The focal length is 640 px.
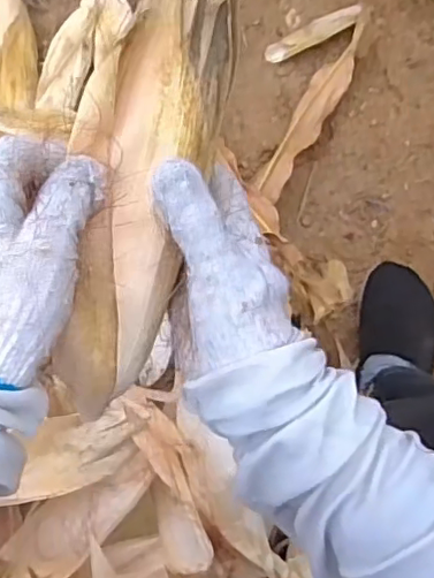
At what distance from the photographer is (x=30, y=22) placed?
920 mm

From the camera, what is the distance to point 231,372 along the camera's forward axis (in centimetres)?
35.0

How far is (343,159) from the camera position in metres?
0.945

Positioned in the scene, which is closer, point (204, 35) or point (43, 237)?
point (43, 237)

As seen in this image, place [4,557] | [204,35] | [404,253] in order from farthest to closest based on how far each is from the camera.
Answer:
[404,253] > [4,557] > [204,35]

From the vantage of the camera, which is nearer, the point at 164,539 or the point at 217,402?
the point at 217,402

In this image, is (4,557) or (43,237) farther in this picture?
(4,557)

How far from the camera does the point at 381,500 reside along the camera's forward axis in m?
0.336

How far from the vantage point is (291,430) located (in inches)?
13.38

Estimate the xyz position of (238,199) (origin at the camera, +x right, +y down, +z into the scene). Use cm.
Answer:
(1.1, -5.3, 38.9)

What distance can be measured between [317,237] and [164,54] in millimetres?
613

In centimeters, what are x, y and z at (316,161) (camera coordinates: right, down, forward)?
(13.3, -18.1, 94.5)

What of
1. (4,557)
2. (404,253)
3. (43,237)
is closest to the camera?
(43,237)

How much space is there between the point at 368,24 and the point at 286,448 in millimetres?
768

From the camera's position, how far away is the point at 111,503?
742 mm

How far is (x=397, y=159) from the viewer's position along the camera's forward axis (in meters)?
0.920

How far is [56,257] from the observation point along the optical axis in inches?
12.28

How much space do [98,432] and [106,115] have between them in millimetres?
521

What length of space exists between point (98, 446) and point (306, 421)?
0.488 m

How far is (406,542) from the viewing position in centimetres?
33.4

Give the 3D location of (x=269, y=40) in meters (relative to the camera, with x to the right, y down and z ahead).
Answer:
(0.073, -0.375, 0.993)

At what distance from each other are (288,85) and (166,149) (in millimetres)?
684

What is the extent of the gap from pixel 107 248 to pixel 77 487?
1.576 ft
